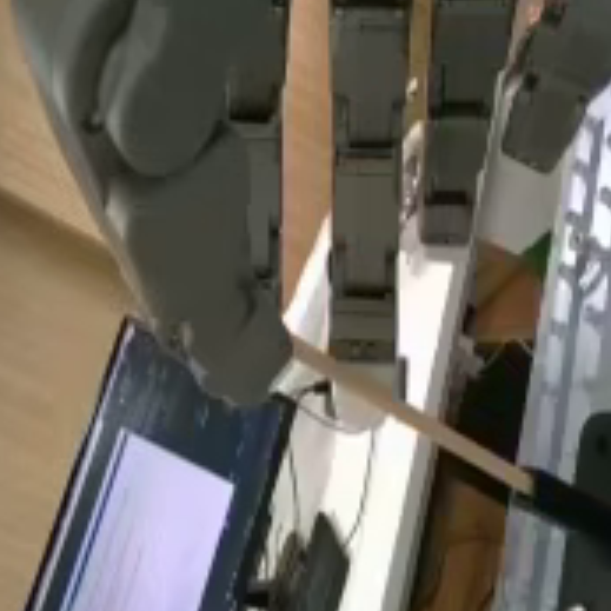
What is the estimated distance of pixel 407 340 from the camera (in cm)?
65.9

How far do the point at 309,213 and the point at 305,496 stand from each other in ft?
5.881

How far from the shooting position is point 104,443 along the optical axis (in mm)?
852

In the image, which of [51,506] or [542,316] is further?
[51,506]

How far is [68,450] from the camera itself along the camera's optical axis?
8.007ft

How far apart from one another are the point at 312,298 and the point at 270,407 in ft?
0.672

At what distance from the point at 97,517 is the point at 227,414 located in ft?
0.809

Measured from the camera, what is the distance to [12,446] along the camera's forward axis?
2.401m

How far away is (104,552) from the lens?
831mm

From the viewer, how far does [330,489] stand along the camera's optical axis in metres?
0.801

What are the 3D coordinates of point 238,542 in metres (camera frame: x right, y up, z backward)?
(-0.111, -0.299, -0.829)

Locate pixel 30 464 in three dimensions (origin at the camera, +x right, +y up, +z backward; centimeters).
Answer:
(-130.5, -56.8, -240.2)

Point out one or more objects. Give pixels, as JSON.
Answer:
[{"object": "wooden chopstick", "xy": [407, 411]}]

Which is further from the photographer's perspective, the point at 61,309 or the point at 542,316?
the point at 61,309

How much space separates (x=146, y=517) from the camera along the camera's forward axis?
2.745 ft

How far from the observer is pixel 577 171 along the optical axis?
0.880 feet

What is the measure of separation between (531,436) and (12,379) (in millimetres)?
2698

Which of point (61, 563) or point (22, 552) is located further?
point (22, 552)
